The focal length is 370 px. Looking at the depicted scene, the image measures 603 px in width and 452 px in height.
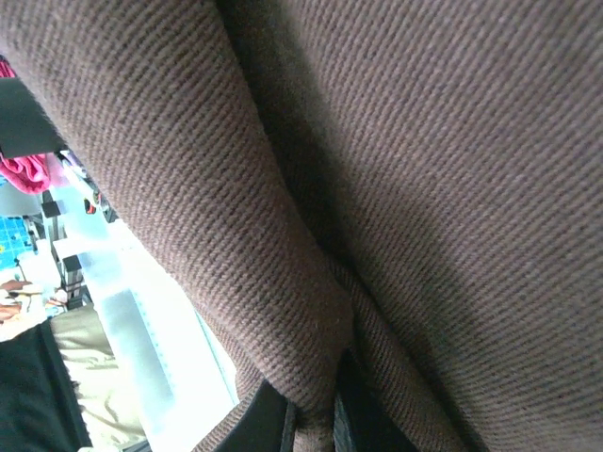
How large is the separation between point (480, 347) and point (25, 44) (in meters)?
0.10

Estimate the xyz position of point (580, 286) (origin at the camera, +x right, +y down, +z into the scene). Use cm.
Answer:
(4.5, 1.0, 6.0)

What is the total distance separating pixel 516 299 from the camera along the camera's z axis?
66 millimetres

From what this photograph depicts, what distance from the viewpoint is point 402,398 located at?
83mm

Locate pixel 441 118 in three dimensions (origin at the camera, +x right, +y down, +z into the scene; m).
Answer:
(0.022, -0.018, 0.061)

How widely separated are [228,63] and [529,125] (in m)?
0.05

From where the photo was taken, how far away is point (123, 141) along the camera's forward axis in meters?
0.06

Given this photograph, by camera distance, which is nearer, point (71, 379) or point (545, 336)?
point (545, 336)

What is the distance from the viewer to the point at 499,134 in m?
0.06

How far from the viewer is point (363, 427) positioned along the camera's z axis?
56 millimetres

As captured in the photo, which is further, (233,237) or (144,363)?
(144,363)

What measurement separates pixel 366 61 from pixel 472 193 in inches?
1.13

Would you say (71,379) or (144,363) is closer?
(144,363)

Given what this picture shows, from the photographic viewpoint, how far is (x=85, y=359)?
0.94m

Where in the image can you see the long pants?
[424,188]

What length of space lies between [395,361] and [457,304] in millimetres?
21

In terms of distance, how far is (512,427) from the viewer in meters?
0.08

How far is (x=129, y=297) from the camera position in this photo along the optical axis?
1.373 feet
